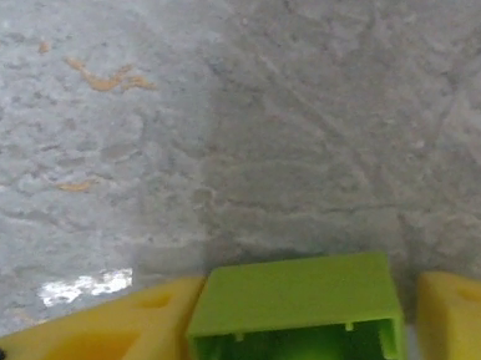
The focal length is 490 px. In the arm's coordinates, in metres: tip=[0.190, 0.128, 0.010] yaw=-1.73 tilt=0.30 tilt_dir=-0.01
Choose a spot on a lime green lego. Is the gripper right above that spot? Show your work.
Lime green lego: at (295, 310)
Going straight down, the gripper lands at: (315, 296)
Error right in the image ≈ -0.002 m
Error up in the image ≈ 0.008 m (measured in the arm's xy plane; from this camera angle, the point appears below the landing spot)
Image right, in the arm's axes = (cos(yaw), sin(yaw)) = (cos(-1.73), sin(-1.73)) = (-0.159, -0.987)
Image up, in the arm's axes = (-sin(yaw), cos(yaw)) = (0.987, -0.159)
Move = error right × image right + error up × image up = -0.002 × (-0.159, -0.987) + 0.008 × (0.987, -0.159) = (0.008, 0.001) m
Target = tip + move = (0.190, 0.128) + (0.008, 0.001) = (0.198, 0.129) m
Length of the move = √(0.008² + 0.001²) = 0.008 m
Lined up (within 0.02 m)? 0.008 < 0.02, so yes
